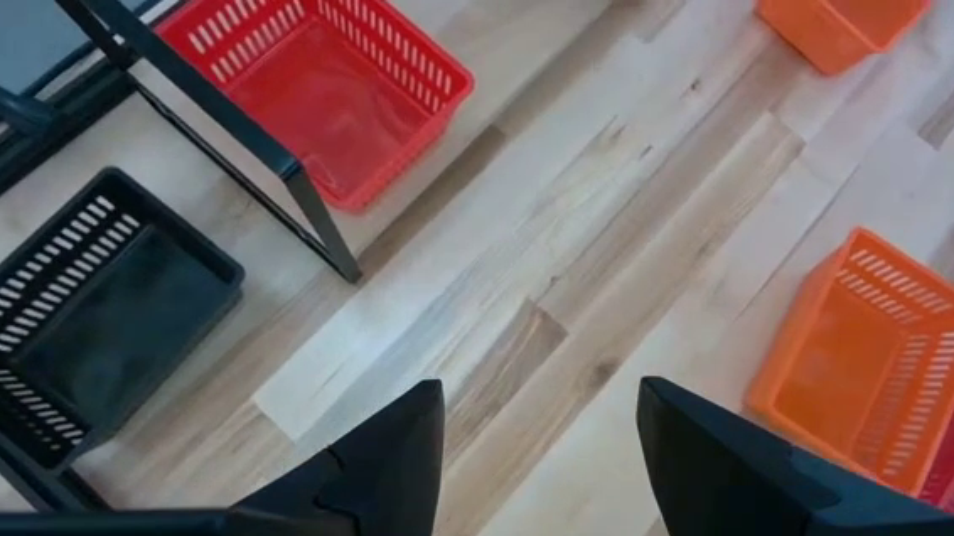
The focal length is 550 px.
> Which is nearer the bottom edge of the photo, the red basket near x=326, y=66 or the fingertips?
the fingertips
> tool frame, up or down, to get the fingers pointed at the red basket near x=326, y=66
up
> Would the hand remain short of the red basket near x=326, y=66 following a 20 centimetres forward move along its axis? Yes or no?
yes
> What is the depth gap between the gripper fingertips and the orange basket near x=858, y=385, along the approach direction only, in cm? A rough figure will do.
approximately 28 centimetres
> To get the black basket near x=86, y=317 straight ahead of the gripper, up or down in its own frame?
down
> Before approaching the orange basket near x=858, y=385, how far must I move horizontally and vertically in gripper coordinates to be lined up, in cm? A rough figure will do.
right: 27 centimetres / down: 14 centimetres
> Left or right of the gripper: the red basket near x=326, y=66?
left
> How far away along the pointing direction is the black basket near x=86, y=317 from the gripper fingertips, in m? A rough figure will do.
approximately 0.25 metres
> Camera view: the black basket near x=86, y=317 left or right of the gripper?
left
